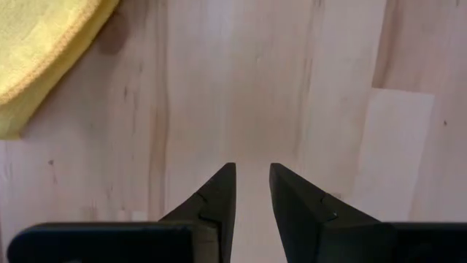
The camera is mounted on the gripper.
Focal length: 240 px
[request] State whether the yellow towel seen at [49, 28] appears left or right of the gripper.
[reply] left
[request] After a 8 cm push forward along its pointing axis, is the end effector still shy of the yellow towel seen at [49, 28]? Write 1 for yes and 0 for no.
[reply] 0
